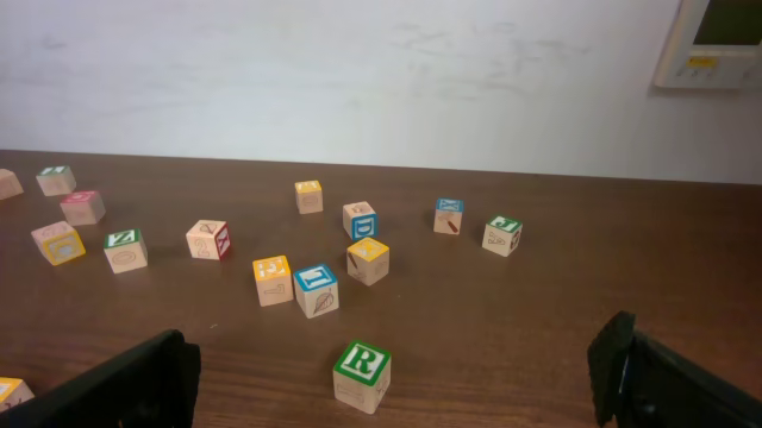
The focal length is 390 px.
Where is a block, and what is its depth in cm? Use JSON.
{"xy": [363, 366], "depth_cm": 25.7}
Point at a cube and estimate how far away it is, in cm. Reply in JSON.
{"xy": [56, 238], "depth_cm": 38.8}
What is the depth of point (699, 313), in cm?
34.9
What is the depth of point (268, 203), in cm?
51.4
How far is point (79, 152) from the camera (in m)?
0.657
